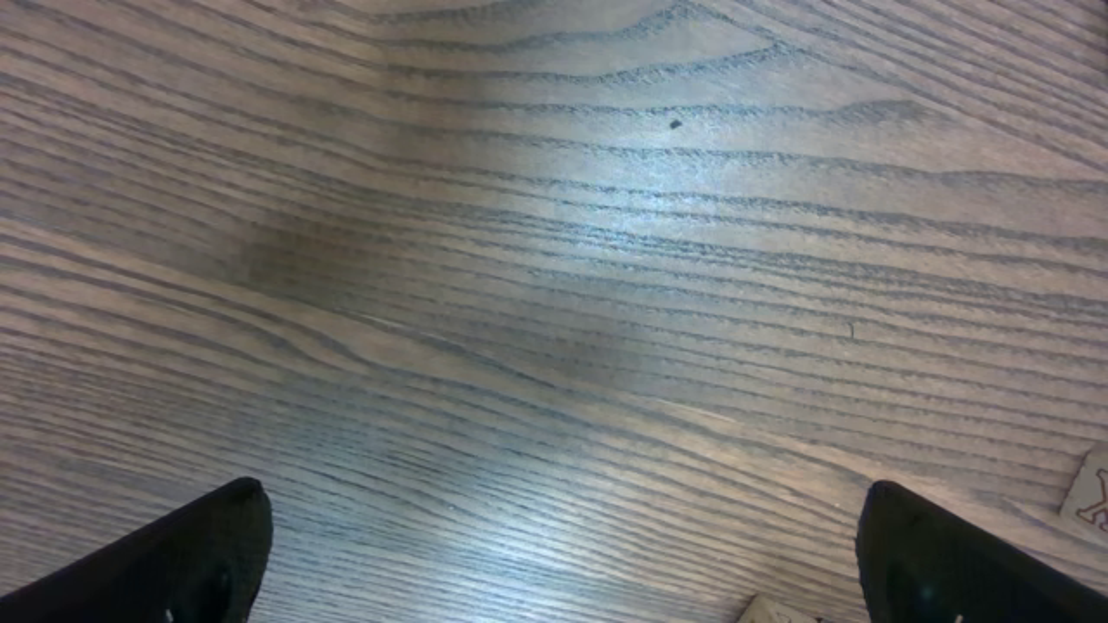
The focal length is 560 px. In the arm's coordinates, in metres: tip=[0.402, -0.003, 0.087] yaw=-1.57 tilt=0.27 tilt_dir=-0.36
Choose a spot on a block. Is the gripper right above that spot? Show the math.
Block: at (1082, 509)
Spot straight below the gripper: (526, 358)
Offset right in the picture ~ 0.218 m
Offset up in the picture ~ -0.064 m
Picture right, in the arm's axes = (cos(yaw), sin(yaw)) = (cos(-1.57), sin(-1.57)) = (0.001, -1.000)
Picture up, in the arm's axes = (-sin(yaw), cos(yaw)) = (1.000, 0.001)
Move = offset right * picture right + offset up * picture up = 0.218 * (0.001, -1.000) + (-0.064) * (1.000, 0.001) = (-0.064, -0.218) m
New position = tip + move = (0.402, -0.003) + (-0.064, -0.218) = (0.338, -0.221) m
Distance to move = sqrt((-0.064)**2 + (-0.218)**2) = 0.227 m
Lined up (within 0.02 m)? 0.227 >= 0.02, so no
